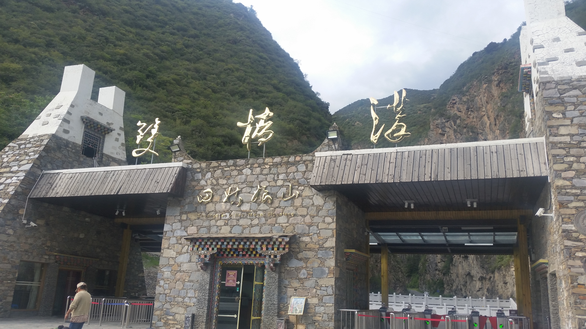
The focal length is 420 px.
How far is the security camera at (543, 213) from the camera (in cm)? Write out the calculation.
Endpoints: (535, 214), (553, 213)
True span ≈ 37.2 cm
Span in pixels = sqrt((553 - 535)^2 + (214 - 213)^2) = 18 px
Depth = focal length * true span / span in pixels = 420 * 37.2 / 18 = 868.0 cm
